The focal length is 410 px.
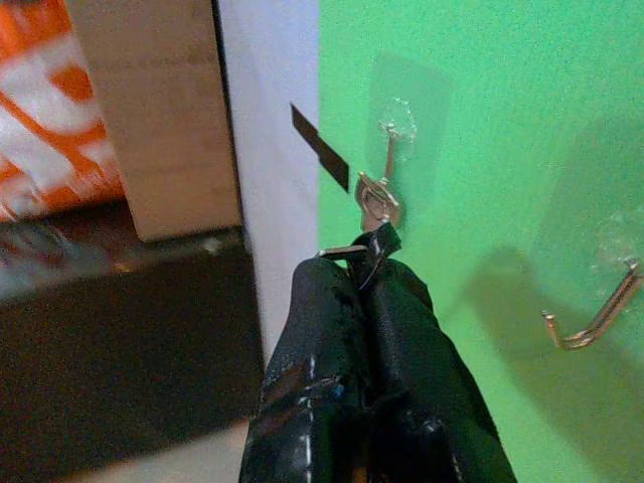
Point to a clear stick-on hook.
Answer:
(391, 128)

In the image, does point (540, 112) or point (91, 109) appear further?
point (91, 109)

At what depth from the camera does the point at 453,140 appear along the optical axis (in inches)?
5.53

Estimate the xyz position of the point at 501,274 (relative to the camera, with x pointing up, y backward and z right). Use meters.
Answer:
(-0.011, -0.130, 0.057)

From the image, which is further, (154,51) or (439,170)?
(154,51)

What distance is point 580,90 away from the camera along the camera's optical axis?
0.096 meters

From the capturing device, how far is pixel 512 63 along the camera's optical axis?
0.111m

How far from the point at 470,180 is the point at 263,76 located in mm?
282

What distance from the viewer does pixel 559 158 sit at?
0.104 m

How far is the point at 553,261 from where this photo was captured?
0.111 m

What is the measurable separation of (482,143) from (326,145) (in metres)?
0.133

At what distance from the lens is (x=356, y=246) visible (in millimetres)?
97

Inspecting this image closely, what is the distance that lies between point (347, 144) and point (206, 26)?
37.1cm

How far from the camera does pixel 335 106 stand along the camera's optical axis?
22.7cm

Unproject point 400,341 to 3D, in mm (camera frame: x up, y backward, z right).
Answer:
(-17, -67, 13)

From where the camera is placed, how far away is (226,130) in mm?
554

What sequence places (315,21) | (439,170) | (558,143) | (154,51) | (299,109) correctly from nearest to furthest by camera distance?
(558,143) → (439,170) → (315,21) → (299,109) → (154,51)

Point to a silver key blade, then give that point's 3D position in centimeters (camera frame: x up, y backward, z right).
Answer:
[342,252], at (-0.3, -9.6, 0.5)

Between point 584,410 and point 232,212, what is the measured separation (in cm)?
55.6
